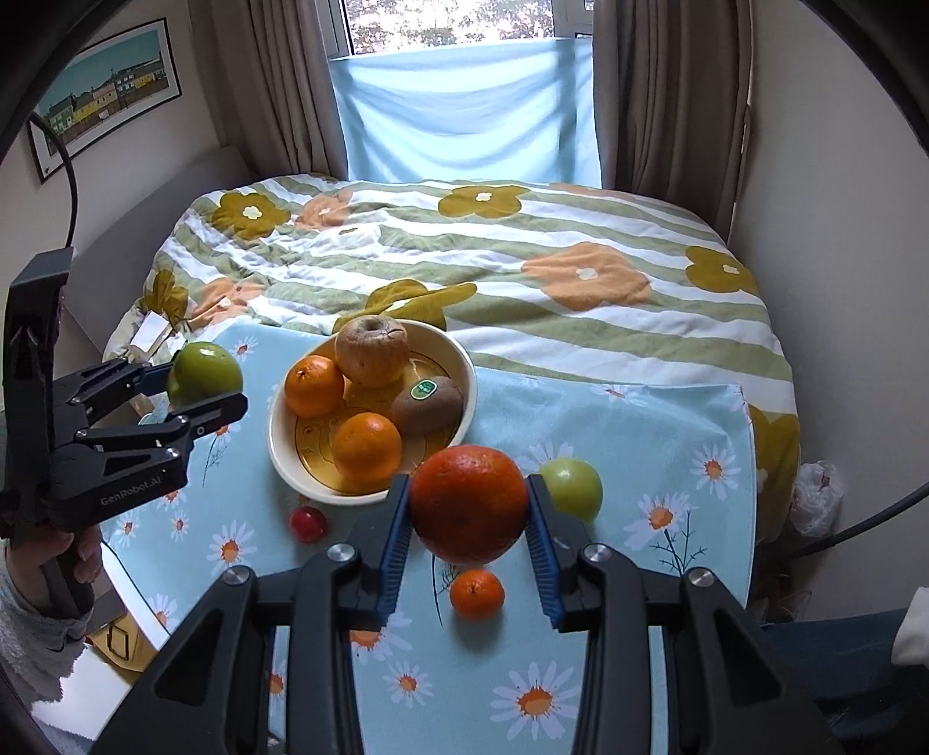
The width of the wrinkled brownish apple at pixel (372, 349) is 2.7 in.
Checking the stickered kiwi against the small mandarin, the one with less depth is the small mandarin.
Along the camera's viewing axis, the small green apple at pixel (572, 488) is 8.9 in out.
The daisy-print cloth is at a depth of 11.7 in.
